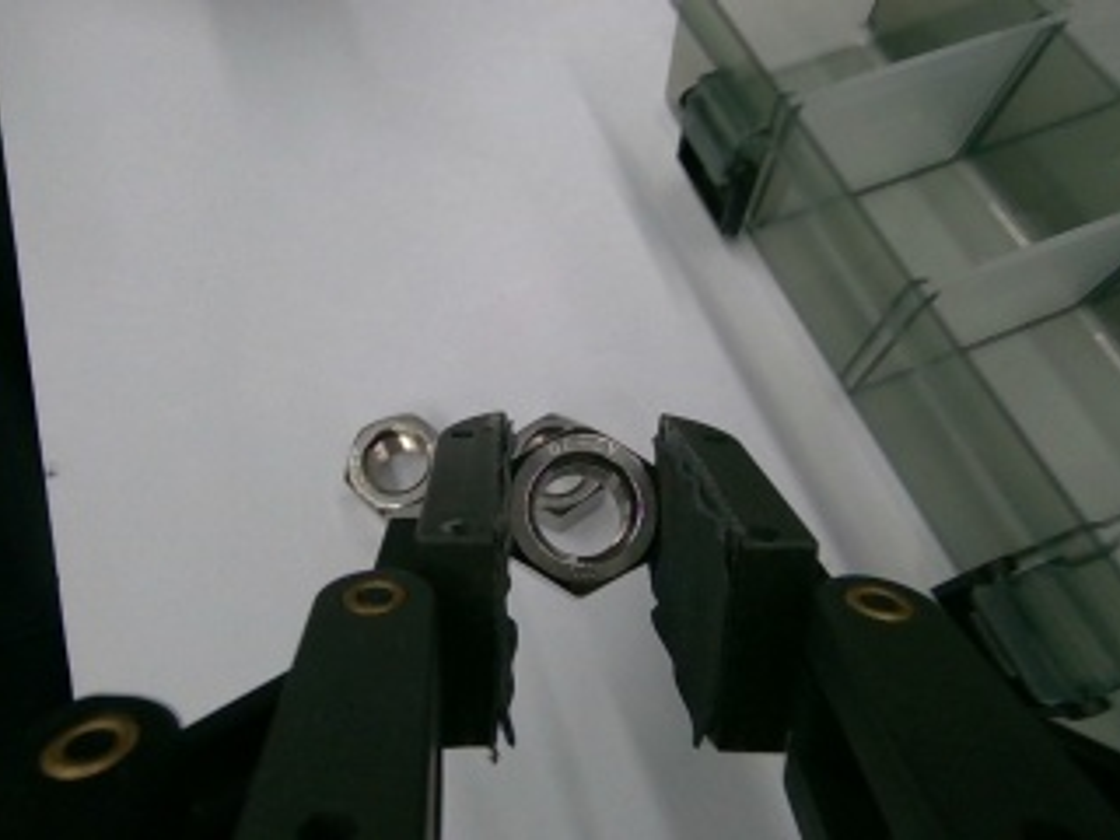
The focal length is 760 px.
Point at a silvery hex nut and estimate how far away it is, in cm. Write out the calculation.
Pixel: (400, 432)
Edge pixels: (378, 514), (400, 415)
Apparent size = √((400 - 378)² + (514 - 415)²) = 101 px
Actual size ≈ 2.2 cm
Distance = focal length × actual size / apparent size = 760 × 2.2 / 101 = 16.6 cm
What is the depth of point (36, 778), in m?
0.050
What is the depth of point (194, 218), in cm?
20.1
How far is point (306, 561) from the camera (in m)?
0.161
